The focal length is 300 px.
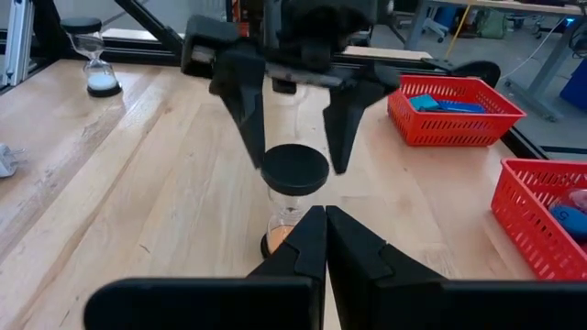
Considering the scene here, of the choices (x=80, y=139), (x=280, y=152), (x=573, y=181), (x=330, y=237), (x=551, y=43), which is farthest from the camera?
(x=551, y=43)

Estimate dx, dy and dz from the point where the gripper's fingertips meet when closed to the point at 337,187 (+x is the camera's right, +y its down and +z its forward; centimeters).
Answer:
(3.5, 0.3, 21.8)

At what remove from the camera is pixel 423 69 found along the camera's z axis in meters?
0.587

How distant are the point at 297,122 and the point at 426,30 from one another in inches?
145.85

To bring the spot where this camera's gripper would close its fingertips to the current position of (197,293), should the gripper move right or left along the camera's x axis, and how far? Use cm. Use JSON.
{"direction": "left", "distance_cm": 2.2}

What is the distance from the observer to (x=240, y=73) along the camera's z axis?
19.6 cm

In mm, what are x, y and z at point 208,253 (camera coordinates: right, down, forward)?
(-74, 73, 252)

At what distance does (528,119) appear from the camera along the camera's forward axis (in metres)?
2.170

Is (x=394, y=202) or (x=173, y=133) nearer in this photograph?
(x=394, y=202)

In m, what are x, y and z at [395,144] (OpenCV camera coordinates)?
(0.134, -0.031, 0.397)

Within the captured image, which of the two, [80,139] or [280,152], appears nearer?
[280,152]

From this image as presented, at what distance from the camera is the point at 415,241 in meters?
0.277

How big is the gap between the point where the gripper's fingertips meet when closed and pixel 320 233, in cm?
2.8

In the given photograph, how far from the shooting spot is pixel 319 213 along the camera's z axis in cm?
9.9

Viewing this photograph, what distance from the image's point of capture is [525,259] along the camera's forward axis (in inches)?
10.55

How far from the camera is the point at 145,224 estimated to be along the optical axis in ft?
0.891

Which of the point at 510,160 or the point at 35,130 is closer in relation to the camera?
the point at 510,160

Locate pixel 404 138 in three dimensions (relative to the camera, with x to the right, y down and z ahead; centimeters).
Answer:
(14.6, -3.9, 39.9)

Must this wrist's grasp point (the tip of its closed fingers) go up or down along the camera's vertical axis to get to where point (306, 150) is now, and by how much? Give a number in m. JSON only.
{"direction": "up", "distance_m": 0.030}

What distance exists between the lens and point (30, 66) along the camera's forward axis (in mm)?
494

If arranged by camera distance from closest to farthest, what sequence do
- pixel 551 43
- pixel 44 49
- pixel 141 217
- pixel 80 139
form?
pixel 141 217 < pixel 80 139 < pixel 44 49 < pixel 551 43

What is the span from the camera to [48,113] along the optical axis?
398 millimetres

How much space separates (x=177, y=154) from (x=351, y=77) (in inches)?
8.68

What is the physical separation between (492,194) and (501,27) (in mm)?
4095

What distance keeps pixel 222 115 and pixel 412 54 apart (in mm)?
457

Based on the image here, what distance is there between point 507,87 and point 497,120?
9.110 feet

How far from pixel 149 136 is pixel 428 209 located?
341 mm
